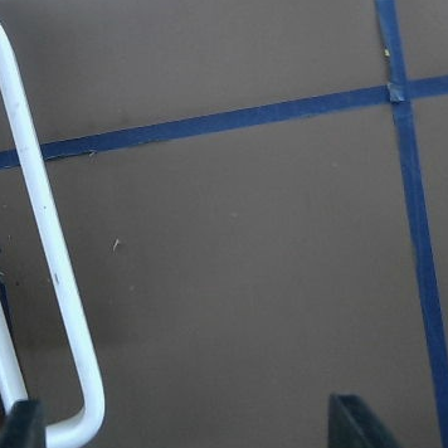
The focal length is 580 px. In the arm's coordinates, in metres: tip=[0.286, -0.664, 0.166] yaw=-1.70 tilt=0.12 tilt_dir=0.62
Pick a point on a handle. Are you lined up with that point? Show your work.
Handle: pixel (64, 434)
Where the gripper would land: (189, 305)
Error right in the image ~ -0.044 m
Error up in the image ~ -0.024 m
Image right, in the arm's axes = (cos(yaw), sin(yaw)) = (cos(-1.70), sin(-1.70)) = (-0.129, -0.992)
Image up, in the arm's axes = (-sin(yaw), cos(yaw)) = (0.992, -0.129)
Move = error right * image right + error up * image up = -0.044 * (-0.129, -0.992) + (-0.024) * (0.992, -0.129) = (-0.018, 0.047) m
Goal = tip + move = (0.286, -0.664) + (-0.018, 0.047) = (0.268, -0.617) m
Length of the move = sqrt((-0.018)**2 + 0.047**2) = 0.050 m
Lined up (within 0.02 m)? 0.050 >= 0.02, so no
